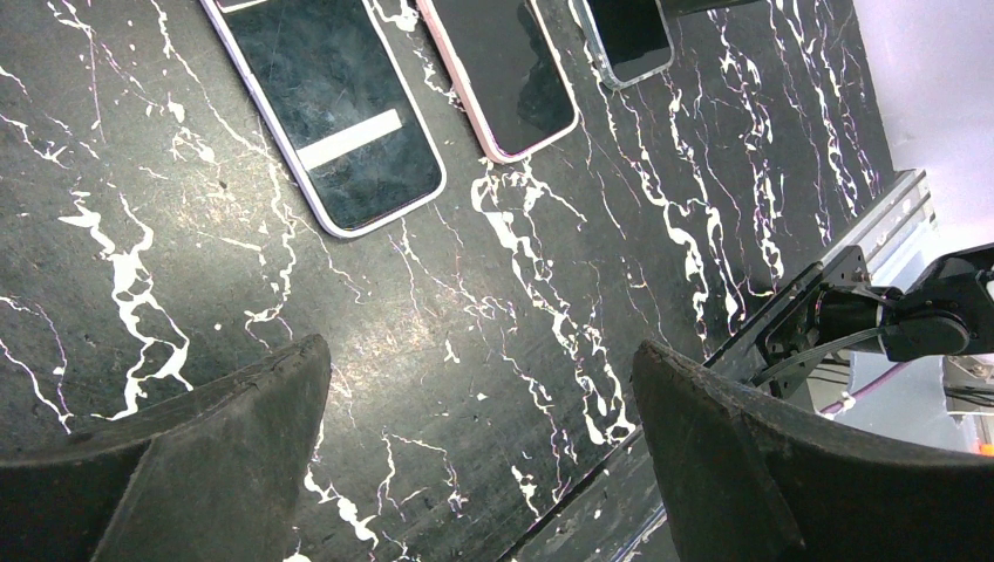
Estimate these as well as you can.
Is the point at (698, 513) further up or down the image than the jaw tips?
Down
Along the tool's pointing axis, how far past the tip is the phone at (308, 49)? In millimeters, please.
168 millimeters
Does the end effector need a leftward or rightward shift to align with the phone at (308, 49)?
Left
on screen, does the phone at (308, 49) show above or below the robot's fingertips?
Above
